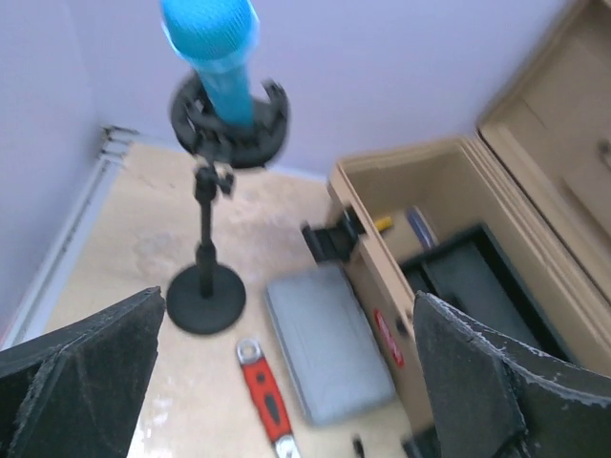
- The spot at pixel (71, 77) is how far from the spot at pixel (395, 165)?
A. 0.788 meters
B. 1.270 meters
C. 0.489 meters
- C
- Please report the distance between the lens and the spot at pixel (210, 76).
A. 0.391 meters
B. 0.602 meters
C. 0.253 meters
- C
- Report the depth value at the spot at pixel (338, 322).
A. 0.551 meters
B. 0.987 meters
- A
